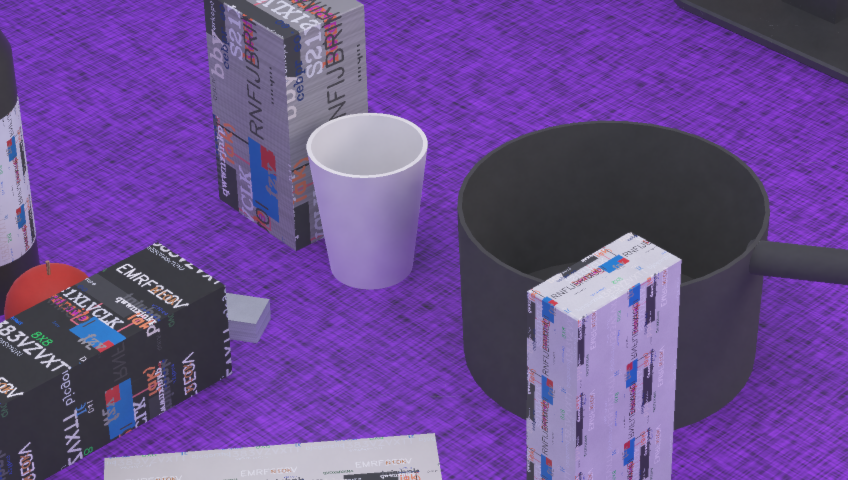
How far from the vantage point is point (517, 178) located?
1675 millimetres

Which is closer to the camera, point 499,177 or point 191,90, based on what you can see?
point 499,177

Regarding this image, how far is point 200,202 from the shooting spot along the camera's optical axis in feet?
5.949

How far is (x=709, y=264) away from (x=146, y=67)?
20.54 inches

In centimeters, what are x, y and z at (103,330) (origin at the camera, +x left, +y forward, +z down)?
(20.1, 156.3, 5.7)

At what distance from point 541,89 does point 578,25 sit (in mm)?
105

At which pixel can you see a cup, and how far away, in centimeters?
(369, 204), 166.8 centimeters

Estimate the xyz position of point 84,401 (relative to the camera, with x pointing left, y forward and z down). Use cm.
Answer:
(21.2, 155.4, 10.1)

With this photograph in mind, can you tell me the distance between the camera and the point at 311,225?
1.757 meters

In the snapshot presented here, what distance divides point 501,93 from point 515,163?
0.887 ft

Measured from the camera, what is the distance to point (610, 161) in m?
1.691

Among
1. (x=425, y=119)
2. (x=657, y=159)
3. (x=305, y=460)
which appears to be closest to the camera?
(x=305, y=460)

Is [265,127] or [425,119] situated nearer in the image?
[265,127]

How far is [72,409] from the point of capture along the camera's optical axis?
5.082ft

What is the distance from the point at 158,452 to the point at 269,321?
0.499ft

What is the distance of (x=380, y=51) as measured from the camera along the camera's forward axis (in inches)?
78.25

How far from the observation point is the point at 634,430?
1.456 meters

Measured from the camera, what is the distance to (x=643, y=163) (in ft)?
5.538
